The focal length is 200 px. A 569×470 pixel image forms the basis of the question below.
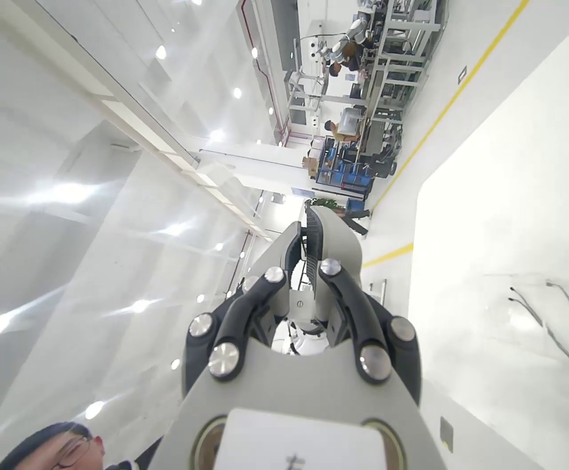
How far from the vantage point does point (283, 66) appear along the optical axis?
6531 millimetres

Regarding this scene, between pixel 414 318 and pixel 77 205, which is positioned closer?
pixel 414 318

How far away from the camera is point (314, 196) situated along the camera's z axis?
6504 mm

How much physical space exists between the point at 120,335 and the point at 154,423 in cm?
275.1

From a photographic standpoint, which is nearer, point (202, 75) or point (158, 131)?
point (158, 131)

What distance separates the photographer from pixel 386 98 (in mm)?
4005

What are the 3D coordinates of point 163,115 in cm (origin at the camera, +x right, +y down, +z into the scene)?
(-301.8, -229.5, 433.0)

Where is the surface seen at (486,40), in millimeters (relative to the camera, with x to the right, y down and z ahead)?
(1653, -1604, 1763)

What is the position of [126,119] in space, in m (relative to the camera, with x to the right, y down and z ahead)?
(-3.515, -2.000, 3.963)

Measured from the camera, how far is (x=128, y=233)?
4407 millimetres

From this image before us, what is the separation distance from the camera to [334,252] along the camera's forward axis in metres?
0.101

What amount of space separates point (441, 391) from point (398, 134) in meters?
4.348

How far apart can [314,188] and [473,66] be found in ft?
14.421

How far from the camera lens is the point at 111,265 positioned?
4106mm

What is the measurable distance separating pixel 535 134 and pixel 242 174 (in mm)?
6528

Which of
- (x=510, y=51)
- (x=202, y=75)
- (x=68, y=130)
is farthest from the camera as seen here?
(x=202, y=75)

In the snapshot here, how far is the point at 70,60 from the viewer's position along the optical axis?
287.4cm

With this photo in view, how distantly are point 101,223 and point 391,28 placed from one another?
649.4 centimetres

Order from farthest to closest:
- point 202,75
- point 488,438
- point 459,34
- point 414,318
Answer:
1. point 202,75
2. point 459,34
3. point 414,318
4. point 488,438

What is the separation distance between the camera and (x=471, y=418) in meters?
0.318

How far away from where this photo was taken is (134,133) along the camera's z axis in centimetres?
429.6

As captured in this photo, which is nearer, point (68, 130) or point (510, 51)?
point (510, 51)

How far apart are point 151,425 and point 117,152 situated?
6.657 metres
